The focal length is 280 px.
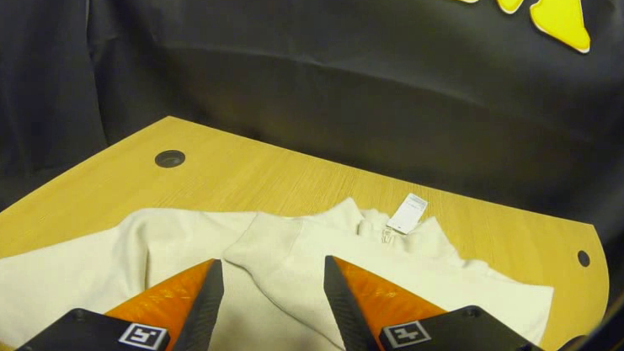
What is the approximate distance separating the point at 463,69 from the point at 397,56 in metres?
0.116

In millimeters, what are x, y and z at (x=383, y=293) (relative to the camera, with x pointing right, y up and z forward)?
(36, -64, 115)

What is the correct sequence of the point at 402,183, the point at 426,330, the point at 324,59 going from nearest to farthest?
the point at 426,330 < the point at 324,59 < the point at 402,183

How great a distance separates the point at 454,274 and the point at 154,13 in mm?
746

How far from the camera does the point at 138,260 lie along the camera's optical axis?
235mm

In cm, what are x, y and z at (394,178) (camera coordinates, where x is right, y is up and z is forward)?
(15.5, -1.0, 49.1)

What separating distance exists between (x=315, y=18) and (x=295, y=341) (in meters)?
0.506

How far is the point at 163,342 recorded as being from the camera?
6.4cm

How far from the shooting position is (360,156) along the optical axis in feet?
1.687

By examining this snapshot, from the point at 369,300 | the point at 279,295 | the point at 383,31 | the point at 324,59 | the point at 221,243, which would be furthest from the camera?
the point at 324,59

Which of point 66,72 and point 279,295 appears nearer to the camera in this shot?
point 279,295

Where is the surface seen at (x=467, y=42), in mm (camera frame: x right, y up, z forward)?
(262, 228, 331)

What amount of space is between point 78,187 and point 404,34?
1.973ft

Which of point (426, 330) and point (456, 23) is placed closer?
point (426, 330)

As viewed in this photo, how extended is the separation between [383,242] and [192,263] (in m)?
0.237

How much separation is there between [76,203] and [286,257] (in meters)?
0.325

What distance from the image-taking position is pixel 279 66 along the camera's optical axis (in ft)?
1.464

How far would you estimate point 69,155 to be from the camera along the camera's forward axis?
556 millimetres

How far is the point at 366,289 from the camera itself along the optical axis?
0.119 m

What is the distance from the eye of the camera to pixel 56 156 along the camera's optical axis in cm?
54.7

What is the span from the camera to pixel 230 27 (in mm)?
410

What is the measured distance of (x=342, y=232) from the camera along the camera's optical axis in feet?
1.105
